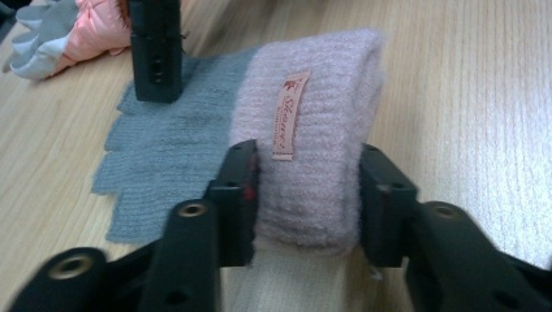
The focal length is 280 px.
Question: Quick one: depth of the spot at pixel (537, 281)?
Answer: approximately 5.5 cm

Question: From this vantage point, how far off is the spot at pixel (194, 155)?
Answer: approximately 13.1 cm

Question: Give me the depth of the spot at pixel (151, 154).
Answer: approximately 14.8 cm

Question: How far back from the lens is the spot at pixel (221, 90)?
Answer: approximately 14.3 cm

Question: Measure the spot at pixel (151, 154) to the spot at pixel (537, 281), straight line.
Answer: approximately 15.1 cm

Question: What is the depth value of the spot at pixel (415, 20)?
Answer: approximately 13.2 cm

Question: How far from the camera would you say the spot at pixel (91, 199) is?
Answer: approximately 17.6 cm

